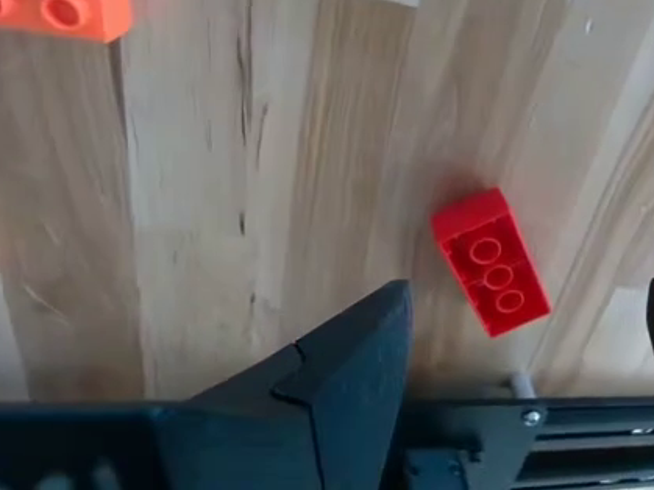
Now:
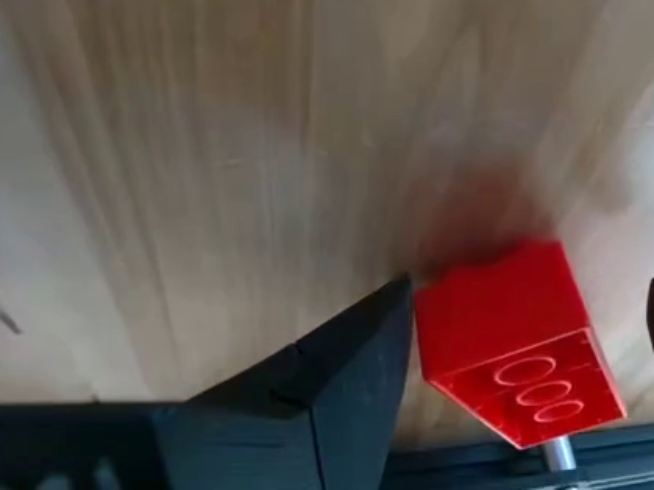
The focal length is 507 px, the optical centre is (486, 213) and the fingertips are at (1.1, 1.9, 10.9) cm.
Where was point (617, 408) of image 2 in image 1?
[546, 306]
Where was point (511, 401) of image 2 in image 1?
[481, 281]
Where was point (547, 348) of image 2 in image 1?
[494, 231]
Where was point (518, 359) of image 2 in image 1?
[481, 237]
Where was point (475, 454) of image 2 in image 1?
[466, 398]
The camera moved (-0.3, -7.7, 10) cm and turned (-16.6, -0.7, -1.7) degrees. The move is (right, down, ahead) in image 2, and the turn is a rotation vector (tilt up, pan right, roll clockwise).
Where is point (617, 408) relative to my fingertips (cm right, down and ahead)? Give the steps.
In image 1: (546, 306)
Lens distortion: small
Corrected for the turn = (546, 306) rotated by (16.6, 0.7, 1.7) degrees = (551, 160)
Parallax in y = 160 − 408 = -248 px
Pixels from centre = 160 − 213 = -53 px
Depth = (focal length × move down − pixels from centre × move ahead) ÷ parallax = (507 × (-7.7) − (-53) × 10) ÷ (-248) = (-3903.9 − (-530)) ÷ (-248) = -3373.9 ÷ (-248) = 13.6 cm
Right of the camera = (x − centre x) × depth ÷ focal length = (617 − 486) × 13.6 ÷ 507 = 3.5 cm
Down from the camera = (y − centre y) × depth ÷ focal length = (408 − 213) × 13.6 ÷ 507 = 5.2 cm
Offset = (right, down, depth) − fingertips = (3.5, 5.2, 13.6) − (1.1, 1.9, 10.9) = (2.4, 3.3, 2.7) cm
Between the fingers? no
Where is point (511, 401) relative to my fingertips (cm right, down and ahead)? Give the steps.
In image 1: (481, 281)
Lens distortion: small
Corrected for the turn = (481, 281) rotated by (16.6, 0.7, 1.7) degrees = (487, 133)
Parallax in y = 133 − 401 = -268 px
Pixels from centre = 133 − 213 = -80 px
Depth = (focal length × move down − pixels from centre × move ahead) ÷ parallax = (507 × (-7.7) − (-80) × 10) ÷ (-268) = (-3903.9 − (-800)) ÷ (-268) = -3103.9 ÷ (-268) = 11.6 cm
Right of the camera = (x − centre x) × depth ÷ focal length = (511 − 486) × 11.6 ÷ 507 = 0.6 cm
Down from the camera = (y − centre y) × depth ÷ focal length = (401 − 213) × 11.6 ÷ 507 = 4.3 cm
Offset = (right, down, depth) − fingertips = (0.6, 4.3, 11.6) − (1.1, 1.9, 10.9) = (-0.5, 2.4, 0.7) cm
Between the fingers? no
